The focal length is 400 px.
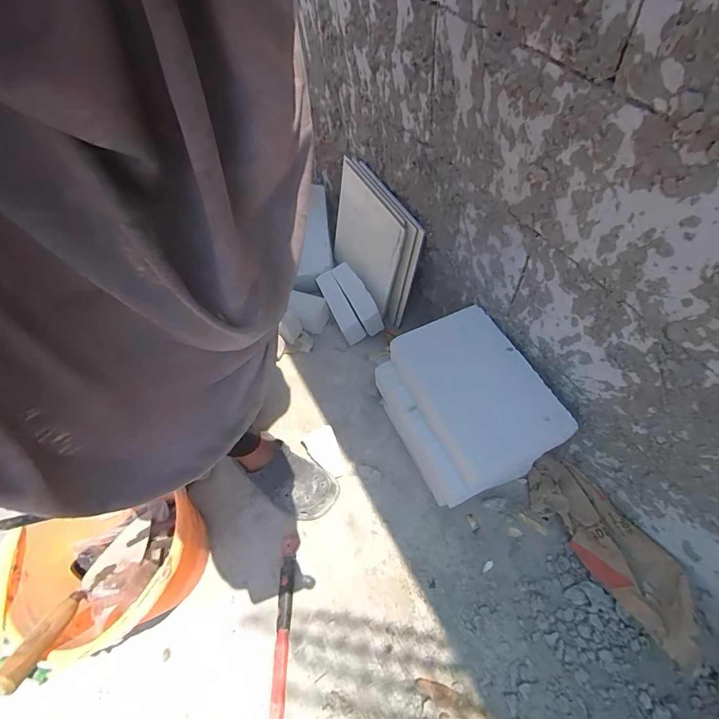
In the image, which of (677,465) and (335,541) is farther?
(335,541)

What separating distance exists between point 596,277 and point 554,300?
0.304ft

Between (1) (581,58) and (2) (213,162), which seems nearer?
(2) (213,162)

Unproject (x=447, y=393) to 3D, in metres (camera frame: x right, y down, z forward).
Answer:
(0.161, 0.062, 0.745)

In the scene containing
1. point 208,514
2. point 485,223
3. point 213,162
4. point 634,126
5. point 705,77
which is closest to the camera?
point 213,162

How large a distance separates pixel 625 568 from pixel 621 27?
2.370 feet

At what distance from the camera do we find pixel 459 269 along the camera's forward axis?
0.81 m

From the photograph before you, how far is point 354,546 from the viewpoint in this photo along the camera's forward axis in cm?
78.8

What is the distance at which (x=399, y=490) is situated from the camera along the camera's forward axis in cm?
84.0

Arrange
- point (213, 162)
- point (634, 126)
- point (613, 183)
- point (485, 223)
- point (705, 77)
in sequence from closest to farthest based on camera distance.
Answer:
1. point (213, 162)
2. point (705, 77)
3. point (634, 126)
4. point (613, 183)
5. point (485, 223)

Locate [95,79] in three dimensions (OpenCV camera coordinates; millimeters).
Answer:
(-83, -88, 127)

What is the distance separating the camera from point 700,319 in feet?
1.41

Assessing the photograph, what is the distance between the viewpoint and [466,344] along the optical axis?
78.3 centimetres

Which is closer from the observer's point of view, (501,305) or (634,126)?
(634,126)

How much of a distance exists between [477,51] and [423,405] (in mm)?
528

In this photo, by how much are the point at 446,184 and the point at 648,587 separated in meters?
0.73

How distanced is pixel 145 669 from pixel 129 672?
3.3 cm

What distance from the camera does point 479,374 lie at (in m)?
0.75

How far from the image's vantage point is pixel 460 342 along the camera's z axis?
78.9 centimetres

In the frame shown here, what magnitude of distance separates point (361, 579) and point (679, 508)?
1.732 feet

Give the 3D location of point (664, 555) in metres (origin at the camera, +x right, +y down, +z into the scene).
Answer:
(0.485, 0.312, 0.643)

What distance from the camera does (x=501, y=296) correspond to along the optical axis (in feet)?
2.40

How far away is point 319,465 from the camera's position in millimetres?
869
